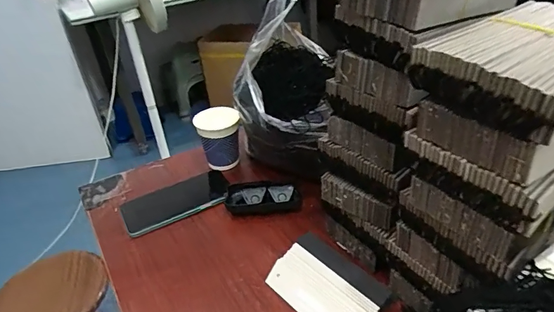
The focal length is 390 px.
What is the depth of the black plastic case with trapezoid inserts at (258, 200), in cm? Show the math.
Opposite edges: (224, 200), (301, 196)
Actual size: about 11.2 cm
Apparent size = sqrt((301 - 224)^2 + (200 - 196)^2) = 77 px
Depth = focal length * actual size / apparent size = 390 * 11.2 / 77 = 56.7 cm
